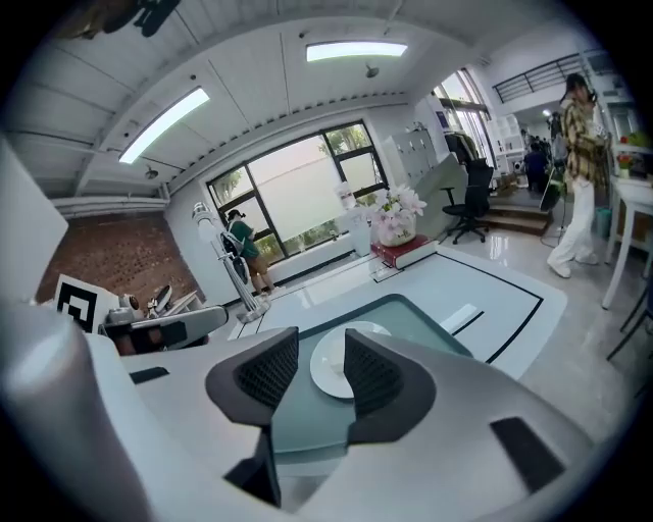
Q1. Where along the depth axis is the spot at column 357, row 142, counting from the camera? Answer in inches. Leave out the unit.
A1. 109.0

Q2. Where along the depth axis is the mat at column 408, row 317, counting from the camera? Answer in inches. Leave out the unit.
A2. 11.0

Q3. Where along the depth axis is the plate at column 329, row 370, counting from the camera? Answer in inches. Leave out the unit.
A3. 9.4

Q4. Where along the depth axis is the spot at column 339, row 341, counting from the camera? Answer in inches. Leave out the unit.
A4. 11.7

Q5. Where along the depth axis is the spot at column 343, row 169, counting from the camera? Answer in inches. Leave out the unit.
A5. 114.2

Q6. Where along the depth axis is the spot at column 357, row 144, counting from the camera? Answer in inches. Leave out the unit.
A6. 109.5

